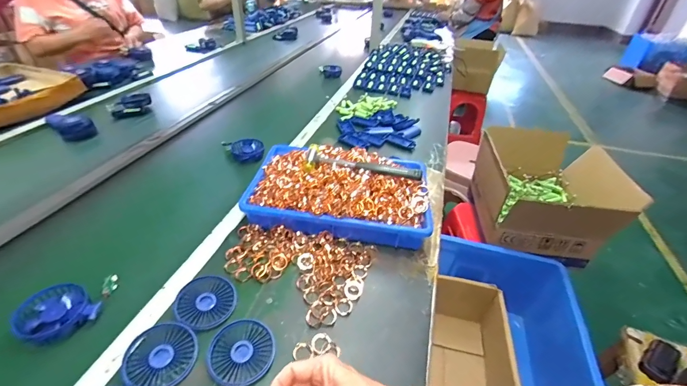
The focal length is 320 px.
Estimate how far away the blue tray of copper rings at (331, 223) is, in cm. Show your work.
Edges: (242, 194), (433, 223)
True size ≈ 41.1 cm
Apparent size = √((433 − 242)² + (223 − 194)²) = 193 px
Depth = focal length × true size ÷ apparent size = 320 × 41.1 ÷ 193 = 68.1 cm
